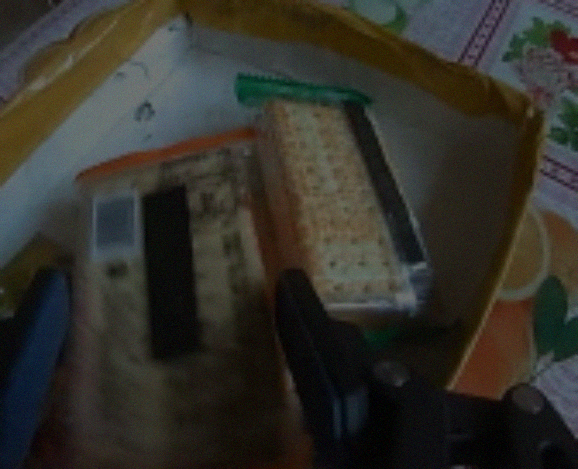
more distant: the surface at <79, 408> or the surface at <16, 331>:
the surface at <79, 408>
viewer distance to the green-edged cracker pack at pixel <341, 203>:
16 cm
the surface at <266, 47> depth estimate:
21 cm
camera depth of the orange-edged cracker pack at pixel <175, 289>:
14 cm
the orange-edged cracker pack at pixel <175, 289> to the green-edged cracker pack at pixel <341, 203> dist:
6 cm
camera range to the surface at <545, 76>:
21 cm
